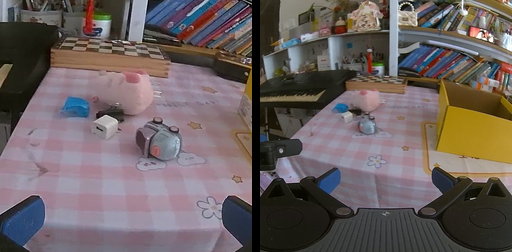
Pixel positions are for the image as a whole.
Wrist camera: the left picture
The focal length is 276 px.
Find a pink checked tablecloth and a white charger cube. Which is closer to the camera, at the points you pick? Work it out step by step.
Pink checked tablecloth: at (105, 182), depth ≈ 32.8 cm
White charger cube: at (104, 128), depth ≈ 39.2 cm
Compare the depths: 32.8 < 39.2
Closer to the camera: pink checked tablecloth
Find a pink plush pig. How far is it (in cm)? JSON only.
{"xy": [129, 90], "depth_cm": 43.0}
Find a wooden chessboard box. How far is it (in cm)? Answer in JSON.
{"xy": [110, 55], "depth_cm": 62.6}
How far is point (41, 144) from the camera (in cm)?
37.3
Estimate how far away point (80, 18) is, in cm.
85.5
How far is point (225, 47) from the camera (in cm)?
86.6
